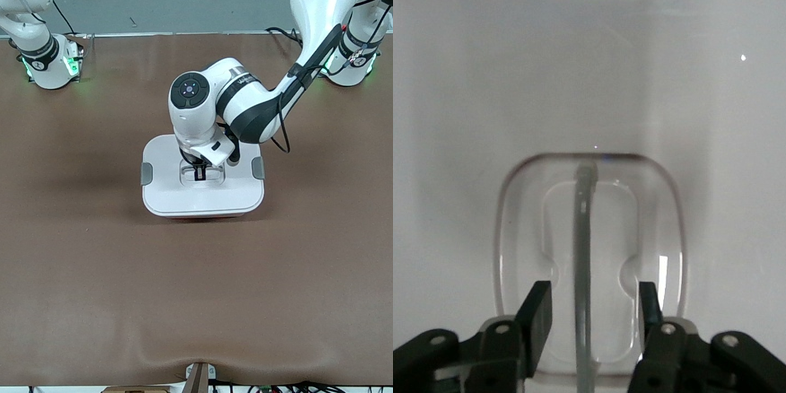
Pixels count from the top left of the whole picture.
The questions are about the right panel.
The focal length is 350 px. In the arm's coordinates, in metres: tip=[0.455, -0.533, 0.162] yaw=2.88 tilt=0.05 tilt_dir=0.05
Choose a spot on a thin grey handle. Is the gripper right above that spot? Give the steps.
Thin grey handle: pixel (584, 233)
Going straight down, the gripper lands at: (600, 286)
Error right in the image ≈ -0.008 m
Error up in the image ≈ 0.032 m
Image right, in the arm's axes = (cos(yaw), sin(yaw)) = (cos(2.88), sin(2.88)) = (-0.966, 0.259)
Image up, in the arm's axes = (-sin(yaw), cos(yaw)) = (-0.259, -0.966)
Move = error right * image right + error up * image up = -0.008 * (-0.966, 0.259) + 0.032 * (-0.259, -0.966) = (-0.001, -0.033) m
New position = tip + move = (0.455, -0.533) + (-0.001, -0.033) = (0.454, -0.566) m
Distance to move = sqrt((-0.001)^2 + (-0.033)^2) = 0.033 m
Lined up (within 0.02 m)? 0.033 >= 0.02, so no
